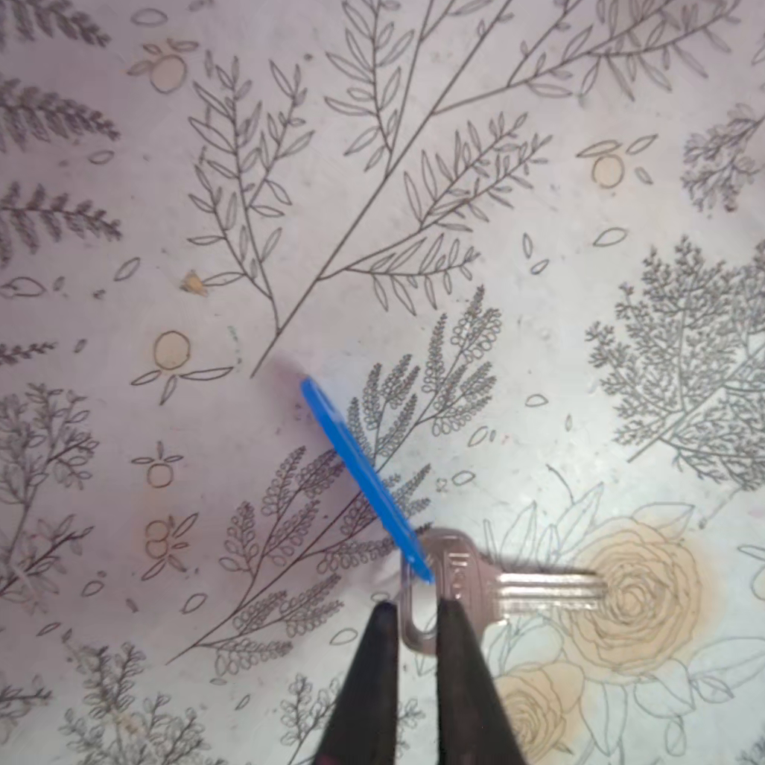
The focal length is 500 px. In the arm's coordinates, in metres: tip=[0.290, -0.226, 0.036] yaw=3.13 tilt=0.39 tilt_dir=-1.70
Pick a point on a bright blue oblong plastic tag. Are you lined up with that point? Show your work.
Bright blue oblong plastic tag: pixel (360, 477)
Spot straight below the gripper: (410, 562)
Gap right in the image ~ -0.012 m
Gap up in the image ~ 0.020 m
Image right, in the arm's axes = (cos(yaw), sin(yaw)) = (cos(3.13), sin(3.13)) = (-1.000, 0.012)
Image up, in the arm's axes = (-sin(yaw), cos(yaw)) = (-0.012, -1.000)
Move = gap right * image right + gap up * image up = -0.012 * (-1.000, 0.012) + 0.020 * (-0.012, -1.000) = (0.012, -0.020) m
Target = tip + move = (0.290, -0.226) + (0.012, -0.020) = (0.302, -0.246) m
Distance to move = sqrt(0.012**2 + (-0.020)**2) = 0.023 m
Lined up (within 0.02 m)? 0.023 >= 0.02, so no
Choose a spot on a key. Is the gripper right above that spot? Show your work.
Key: pixel (499, 592)
Spot straight below the gripper: (410, 562)
Gap right in the image ~ 0.022 m
Gap up in the image ~ -0.011 m
Image right, in the arm's axes = (cos(yaw), sin(yaw)) = (cos(3.13), sin(3.13)) = (-1.000, 0.012)
Image up, in the arm's axes = (-sin(yaw), cos(yaw)) = (-0.012, -1.000)
Move = gap right * image right + gap up * image up = 0.022 * (-1.000, 0.012) + (-0.011) * (-0.012, -1.000) = (-0.022, 0.011) m
Target = tip + move = (0.290, -0.226) + (-0.022, 0.011) = (0.268, -0.215) m
Distance to move = sqrt((-0.022)**2 + 0.011**2) = 0.025 m
Lined up (within 0.02 m)? 0.025 >= 0.02, so no
